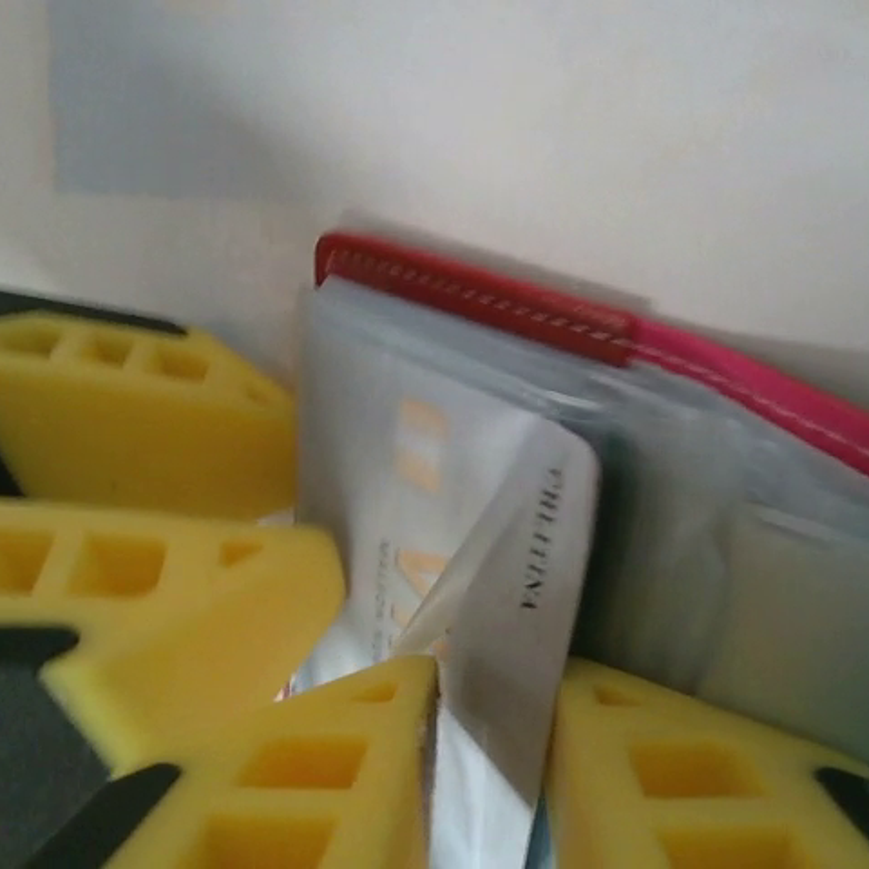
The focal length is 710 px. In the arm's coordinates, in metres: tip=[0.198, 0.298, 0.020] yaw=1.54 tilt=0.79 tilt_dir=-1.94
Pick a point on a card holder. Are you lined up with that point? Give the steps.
Card holder: pixel (777, 390)
Where the gripper would land if lowered vertically: (493, 688)
Error right in the image ≈ 0.030 m
Error up in the image ≈ 0.043 m
Image right, in the arm's axes = (cos(yaw), sin(yaw)) = (cos(1.54), sin(1.54)) = (0.031, 1.000)
Image up, in the arm's axes = (-sin(yaw), cos(yaw)) = (-1.000, 0.031)
Move = error right × image right + error up × image up = 0.030 × (0.031, 1.000) + 0.043 × (-1.000, 0.031) = (-0.042, 0.031) m
Target = tip + move = (0.198, 0.298) + (-0.042, 0.031) = (0.156, 0.329) m
Distance to move = √((-0.042)² + 0.031²) = 0.052 m
Lined up (within 0.02 m)? 0.052 ≥ 0.02, so no
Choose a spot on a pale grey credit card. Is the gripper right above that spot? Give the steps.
Pale grey credit card: pixel (533, 562)
Where the gripper would land if lowered vertically: (493, 688)
Error right in the image ≈ 0.007 m
Error up in the image ≈ 0.020 m
Image right, in the arm's axes = (cos(yaw), sin(yaw)) = (cos(1.54), sin(1.54)) = (0.031, 1.000)
Image up, in the arm's axes = (-sin(yaw), cos(yaw)) = (-1.000, 0.031)
Move = error right × image right + error up × image up = 0.007 × (0.031, 1.000) + 0.020 × (-1.000, 0.031) = (-0.020, 0.008) m
Target = tip + move = (0.198, 0.298) + (-0.020, 0.008) = (0.178, 0.306) m
Distance to move = √((-0.020)² + 0.008²) = 0.022 m
Lined up (within 0.02 m)? 0.022 ≥ 0.02, so no
